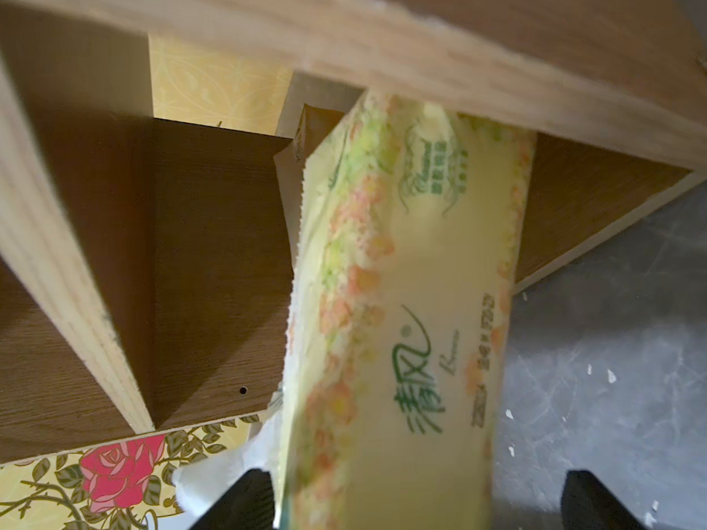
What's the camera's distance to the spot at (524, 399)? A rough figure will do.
The depth is 18 cm.
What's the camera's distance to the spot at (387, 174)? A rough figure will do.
The depth is 8 cm.
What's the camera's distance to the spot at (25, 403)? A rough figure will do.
The depth is 27 cm.
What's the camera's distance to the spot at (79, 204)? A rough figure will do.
The depth is 8 cm.
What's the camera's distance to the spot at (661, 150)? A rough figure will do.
The depth is 8 cm.
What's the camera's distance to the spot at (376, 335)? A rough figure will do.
The depth is 8 cm.
